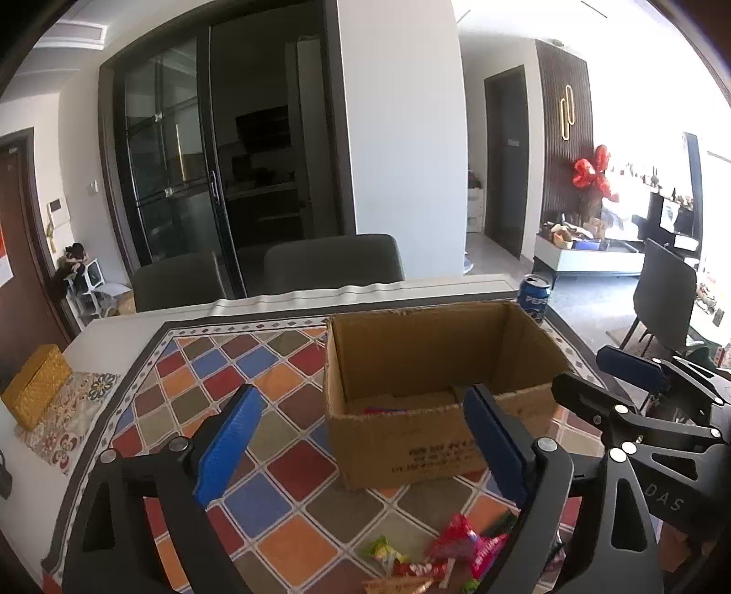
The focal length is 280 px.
<question>Say whether the cardboard box at pixel (438, 365) is located less than 100 millimeters from the camera that shot this. Write 1 for yes and 0 for no.</question>
<answer>0</answer>
<question>depth of point (186, 188) relative to point (223, 441), how much more
[mm]</question>
<answer>1217 millimeters.</answer>
<question>Could you work out the distance between the tabletop at pixel (283, 502) and the cardboard box at pixel (438, 365)? [mm]</question>
<answer>263 millimeters.</answer>
